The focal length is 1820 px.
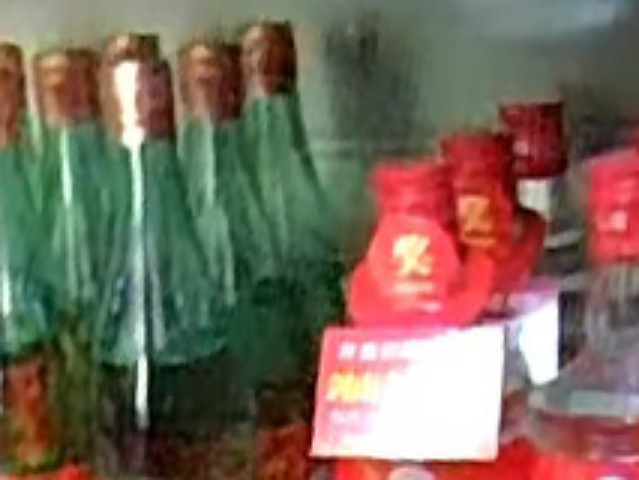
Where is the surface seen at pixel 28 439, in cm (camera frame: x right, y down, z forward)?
(-12.5, 8.5, 77.2)

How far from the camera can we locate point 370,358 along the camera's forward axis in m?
0.661

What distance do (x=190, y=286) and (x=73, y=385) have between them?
0.212 ft

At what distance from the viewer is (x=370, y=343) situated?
66.4cm

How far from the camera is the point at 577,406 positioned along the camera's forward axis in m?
0.635

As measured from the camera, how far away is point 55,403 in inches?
30.09

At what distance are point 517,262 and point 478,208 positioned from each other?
0.029 m

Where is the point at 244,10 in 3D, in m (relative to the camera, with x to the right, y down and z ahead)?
(-0.041, -0.126, 1.000)

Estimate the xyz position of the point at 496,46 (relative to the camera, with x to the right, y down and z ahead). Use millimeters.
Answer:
(105, -115, 1085)

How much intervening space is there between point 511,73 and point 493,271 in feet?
1.401

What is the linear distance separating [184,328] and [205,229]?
0.153ft

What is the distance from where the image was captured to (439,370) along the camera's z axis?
663mm

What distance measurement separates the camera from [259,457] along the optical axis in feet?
2.542

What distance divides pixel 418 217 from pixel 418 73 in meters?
0.423

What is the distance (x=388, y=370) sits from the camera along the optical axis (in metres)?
0.658

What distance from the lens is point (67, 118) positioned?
80.2cm

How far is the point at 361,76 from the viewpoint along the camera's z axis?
3.567 ft
